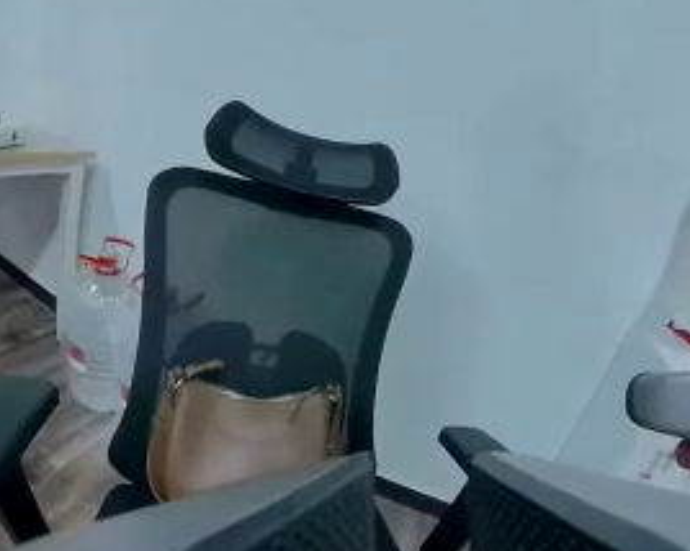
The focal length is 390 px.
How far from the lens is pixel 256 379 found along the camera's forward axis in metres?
0.666

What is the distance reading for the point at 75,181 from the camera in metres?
1.209

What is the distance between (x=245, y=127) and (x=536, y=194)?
65.0cm

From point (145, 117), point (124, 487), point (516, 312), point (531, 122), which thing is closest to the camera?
point (124, 487)

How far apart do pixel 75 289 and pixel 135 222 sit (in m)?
0.281

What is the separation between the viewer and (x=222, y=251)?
71.7 centimetres

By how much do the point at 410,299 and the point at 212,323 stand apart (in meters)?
0.509

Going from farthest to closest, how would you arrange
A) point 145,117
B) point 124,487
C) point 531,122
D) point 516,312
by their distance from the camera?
point 145,117, point 516,312, point 531,122, point 124,487

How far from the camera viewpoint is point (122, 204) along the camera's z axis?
4.067ft

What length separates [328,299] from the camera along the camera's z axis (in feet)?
2.451

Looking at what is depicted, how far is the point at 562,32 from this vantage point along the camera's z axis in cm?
72.4

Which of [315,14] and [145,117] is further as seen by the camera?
[145,117]

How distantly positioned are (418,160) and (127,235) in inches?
38.55

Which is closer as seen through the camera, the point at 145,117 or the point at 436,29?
the point at 436,29

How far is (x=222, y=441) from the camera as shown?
577 mm

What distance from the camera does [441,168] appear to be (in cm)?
89.3

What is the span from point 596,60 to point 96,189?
155.8cm

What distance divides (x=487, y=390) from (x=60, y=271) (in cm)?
149.3

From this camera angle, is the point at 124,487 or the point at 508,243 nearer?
the point at 124,487

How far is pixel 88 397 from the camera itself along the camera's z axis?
3.724 ft

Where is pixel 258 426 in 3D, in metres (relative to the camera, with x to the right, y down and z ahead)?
(-0.141, 0.238, 0.599)

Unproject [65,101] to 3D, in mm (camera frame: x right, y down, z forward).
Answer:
(-1056, -632, 1259)

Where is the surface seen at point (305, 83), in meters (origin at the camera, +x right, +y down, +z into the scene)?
(-0.114, -0.500, 0.964)
